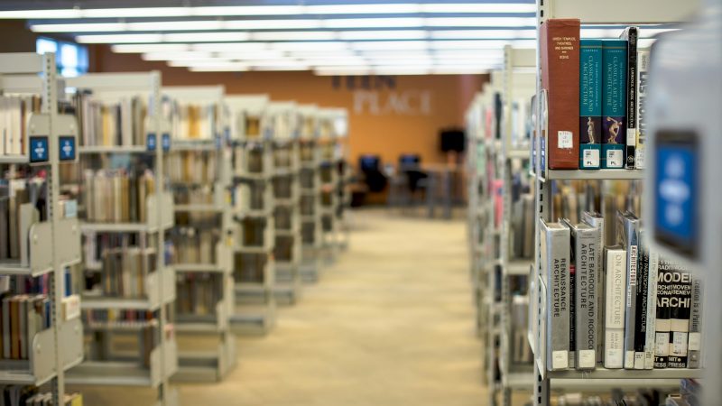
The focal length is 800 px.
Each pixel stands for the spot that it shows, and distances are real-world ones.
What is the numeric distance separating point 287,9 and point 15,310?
4880 millimetres

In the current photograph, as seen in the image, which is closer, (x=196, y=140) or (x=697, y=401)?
(x=697, y=401)

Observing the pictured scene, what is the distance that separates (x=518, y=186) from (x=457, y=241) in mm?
8384

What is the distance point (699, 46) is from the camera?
1.10 m

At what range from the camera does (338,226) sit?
1409cm

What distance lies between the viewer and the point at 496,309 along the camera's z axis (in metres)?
4.83

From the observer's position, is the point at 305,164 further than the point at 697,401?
Yes

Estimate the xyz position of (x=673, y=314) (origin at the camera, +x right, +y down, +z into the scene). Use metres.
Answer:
(0.83, 0.29, 2.12)

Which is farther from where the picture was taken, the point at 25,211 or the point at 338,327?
the point at 338,327

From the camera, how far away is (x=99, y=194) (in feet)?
15.2

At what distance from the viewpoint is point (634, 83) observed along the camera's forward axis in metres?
2.15

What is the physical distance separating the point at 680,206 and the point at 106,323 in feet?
15.2

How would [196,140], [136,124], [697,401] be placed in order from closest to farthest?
[697,401], [136,124], [196,140]

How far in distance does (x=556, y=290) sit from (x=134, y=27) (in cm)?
809

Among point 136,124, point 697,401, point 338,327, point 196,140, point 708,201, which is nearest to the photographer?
point 708,201

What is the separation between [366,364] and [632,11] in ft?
13.5

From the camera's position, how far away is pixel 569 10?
2.26 meters

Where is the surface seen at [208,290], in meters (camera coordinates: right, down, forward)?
(-1.12, 0.64, 5.90)

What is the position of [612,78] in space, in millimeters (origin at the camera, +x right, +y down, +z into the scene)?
(673, -332, 2145)

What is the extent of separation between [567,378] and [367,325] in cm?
512

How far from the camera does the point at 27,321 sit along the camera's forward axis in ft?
11.9

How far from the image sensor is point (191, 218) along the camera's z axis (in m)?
5.93

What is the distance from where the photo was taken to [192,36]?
10039mm
